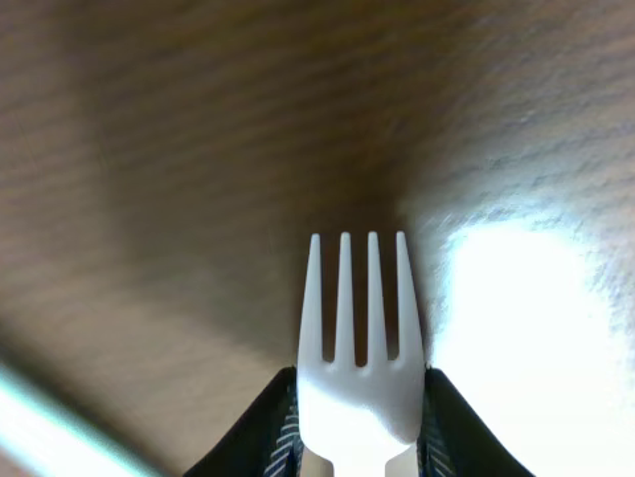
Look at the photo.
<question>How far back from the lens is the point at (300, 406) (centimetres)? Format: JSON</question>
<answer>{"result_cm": 8.2}</answer>
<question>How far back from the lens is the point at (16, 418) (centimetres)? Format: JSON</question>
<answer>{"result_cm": 11.0}</answer>
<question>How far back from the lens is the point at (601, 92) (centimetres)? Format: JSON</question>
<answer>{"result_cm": 6.6}</answer>
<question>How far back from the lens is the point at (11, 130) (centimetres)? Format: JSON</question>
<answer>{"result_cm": 8.3}</answer>
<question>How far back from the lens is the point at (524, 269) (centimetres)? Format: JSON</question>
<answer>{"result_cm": 8.3}</answer>
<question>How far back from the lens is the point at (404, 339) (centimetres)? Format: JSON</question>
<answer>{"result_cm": 8.0}</answer>
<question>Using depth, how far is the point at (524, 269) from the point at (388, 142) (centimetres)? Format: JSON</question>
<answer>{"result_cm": 3.8}</answer>
